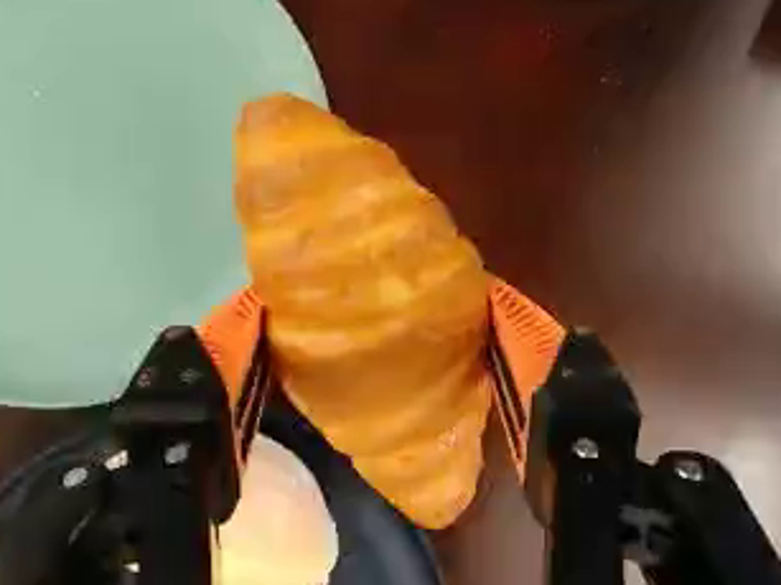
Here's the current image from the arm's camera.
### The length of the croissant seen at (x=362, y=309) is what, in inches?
Best guess, 5.2 inches.

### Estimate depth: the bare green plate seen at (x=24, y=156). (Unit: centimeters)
The camera is 32.3 centimeters from the bare green plate seen at (x=24, y=156).

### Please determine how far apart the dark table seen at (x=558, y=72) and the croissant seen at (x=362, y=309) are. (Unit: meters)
Just about 0.274 meters.

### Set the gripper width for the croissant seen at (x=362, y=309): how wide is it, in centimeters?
6.3 centimeters, roughly.

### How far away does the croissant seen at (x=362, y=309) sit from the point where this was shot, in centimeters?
Maybe 15.7 centimeters.

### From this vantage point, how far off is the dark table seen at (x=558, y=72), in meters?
Around 0.380 meters.

